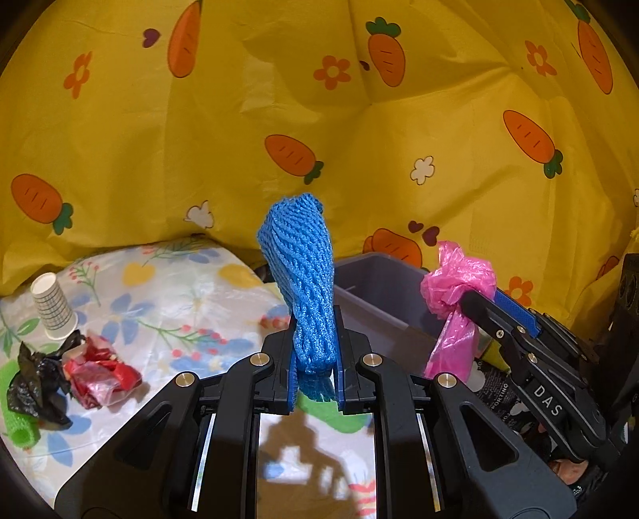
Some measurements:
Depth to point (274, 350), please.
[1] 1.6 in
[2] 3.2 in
[2]
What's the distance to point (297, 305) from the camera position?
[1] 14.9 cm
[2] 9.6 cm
[2]
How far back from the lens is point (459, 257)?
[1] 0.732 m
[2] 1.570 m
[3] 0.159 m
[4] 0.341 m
[3]
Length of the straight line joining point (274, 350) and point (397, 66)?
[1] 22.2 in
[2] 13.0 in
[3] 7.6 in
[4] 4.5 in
[1]
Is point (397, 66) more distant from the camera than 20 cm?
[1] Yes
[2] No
[1]
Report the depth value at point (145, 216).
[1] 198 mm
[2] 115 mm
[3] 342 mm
[3]
